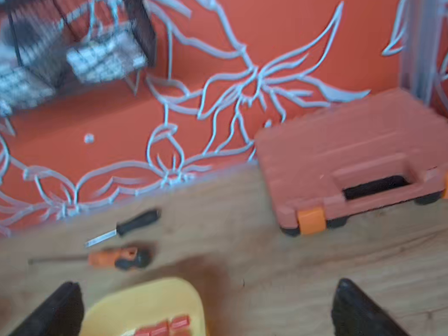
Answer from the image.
Along the direction of approach, how far does the yellow tray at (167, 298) lie ahead of the tips? Use a full sentence.
The forward offset of the yellow tray from the gripper's fingertips along the tool axis is 17.3 centimetres.
Could you work out how far sideways the hand needs to shift to line up with the yellow tray? Use a full sentence.
To be in line with the yellow tray, the fingertips should slide 5.3 centimetres left.
